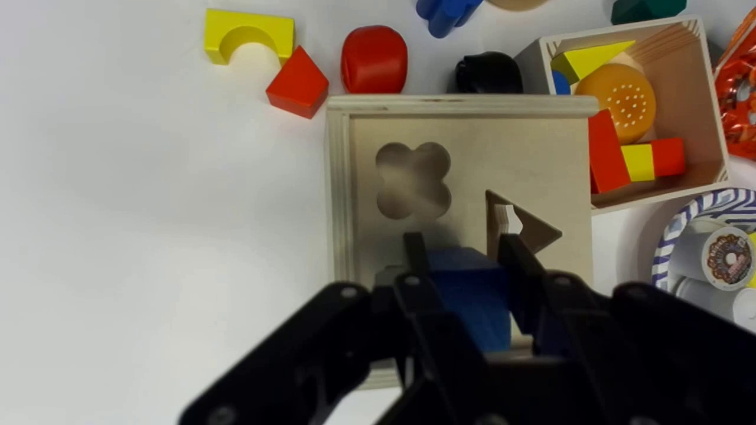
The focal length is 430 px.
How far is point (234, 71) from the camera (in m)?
0.329
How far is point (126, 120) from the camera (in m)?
0.318
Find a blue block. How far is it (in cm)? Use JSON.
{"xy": [560, 80], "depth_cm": 33.4}
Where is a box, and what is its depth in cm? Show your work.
Location: (486, 143)
Opposite edges: (327, 191), (588, 189)
Apparent size = sqrt((588 - 327)^2 + (191 - 189)^2) = 261 px
Physical size ≈ 13.8 cm
Depth = focal length * physical size / apparent size = 430 * 13.8 / 261 = 22.7 cm
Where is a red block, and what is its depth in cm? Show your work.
Location: (297, 89)
Opposite edges: (284, 109), (316, 65)
Apparent size = sqrt((316 - 284)^2 + (109 - 65)^2) = 54 px
Physical size ≈ 4.0 cm
Depth = focal length * physical size / apparent size = 430 * 4.0 / 54 = 31.9 cm
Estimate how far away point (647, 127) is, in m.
0.366
